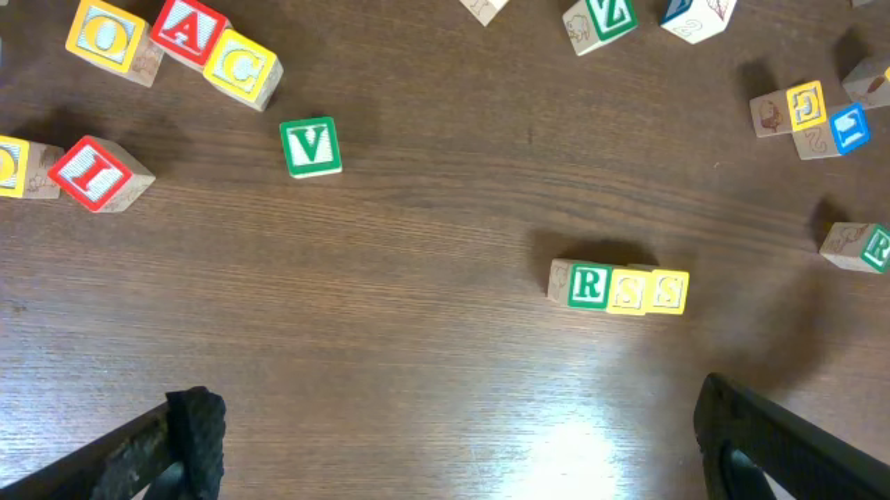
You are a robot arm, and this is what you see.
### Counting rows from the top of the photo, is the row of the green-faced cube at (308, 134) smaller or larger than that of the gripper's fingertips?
The row number is smaller for the green-faced cube at (308, 134).

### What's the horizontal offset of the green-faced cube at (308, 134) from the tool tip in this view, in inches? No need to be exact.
3 in to the left to line up with the green-faced cube at (308, 134).

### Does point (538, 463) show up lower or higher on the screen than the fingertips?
In the camera image, point (538, 463) appears lower than the fingertips.

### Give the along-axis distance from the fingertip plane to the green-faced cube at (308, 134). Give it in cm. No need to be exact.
That'd be 19 cm.

